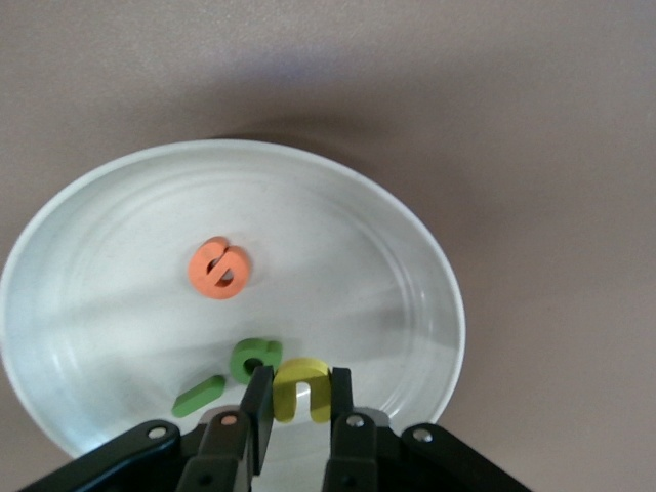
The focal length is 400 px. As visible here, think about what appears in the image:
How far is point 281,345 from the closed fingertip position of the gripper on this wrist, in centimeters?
3.7

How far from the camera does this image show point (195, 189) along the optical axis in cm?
16.3

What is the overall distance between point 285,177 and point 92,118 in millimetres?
79

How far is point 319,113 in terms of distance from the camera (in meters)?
0.159

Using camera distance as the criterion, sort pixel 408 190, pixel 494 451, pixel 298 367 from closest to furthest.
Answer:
pixel 298 367, pixel 408 190, pixel 494 451

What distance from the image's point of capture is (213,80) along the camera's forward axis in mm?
152

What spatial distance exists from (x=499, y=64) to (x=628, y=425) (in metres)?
0.234

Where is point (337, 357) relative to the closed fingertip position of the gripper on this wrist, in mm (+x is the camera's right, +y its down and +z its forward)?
(14, -4, 40)

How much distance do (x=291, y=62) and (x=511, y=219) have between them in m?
0.119

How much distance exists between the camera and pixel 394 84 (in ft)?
0.513

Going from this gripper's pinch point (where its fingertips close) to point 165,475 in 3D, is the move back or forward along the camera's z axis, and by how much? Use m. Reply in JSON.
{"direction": "back", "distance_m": 0.060}

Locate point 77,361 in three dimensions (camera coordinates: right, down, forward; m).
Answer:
(-0.120, 0.054, 0.186)

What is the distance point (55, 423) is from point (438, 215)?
201 millimetres

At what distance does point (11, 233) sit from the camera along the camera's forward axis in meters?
0.172

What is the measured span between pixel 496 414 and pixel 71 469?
21.7 cm

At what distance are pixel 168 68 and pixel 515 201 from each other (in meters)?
0.156

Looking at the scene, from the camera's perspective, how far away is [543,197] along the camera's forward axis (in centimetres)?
17.9

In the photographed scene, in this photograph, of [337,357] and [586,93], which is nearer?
[586,93]

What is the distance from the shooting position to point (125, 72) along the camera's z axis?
0.490 ft

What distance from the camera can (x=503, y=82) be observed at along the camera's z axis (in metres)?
0.158

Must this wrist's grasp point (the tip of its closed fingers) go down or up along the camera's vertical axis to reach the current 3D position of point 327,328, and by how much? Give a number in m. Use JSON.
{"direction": "up", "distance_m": 0.020}

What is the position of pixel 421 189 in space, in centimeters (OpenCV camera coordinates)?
(4.0, -2.6, 17.5)

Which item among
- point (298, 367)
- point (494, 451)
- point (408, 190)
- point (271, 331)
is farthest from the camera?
point (494, 451)

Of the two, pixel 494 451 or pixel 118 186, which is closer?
pixel 118 186

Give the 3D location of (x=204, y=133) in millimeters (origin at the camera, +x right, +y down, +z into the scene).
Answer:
(-51, -46, 160)

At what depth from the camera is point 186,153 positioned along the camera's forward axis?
140 mm

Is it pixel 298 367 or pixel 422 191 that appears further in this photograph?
pixel 422 191
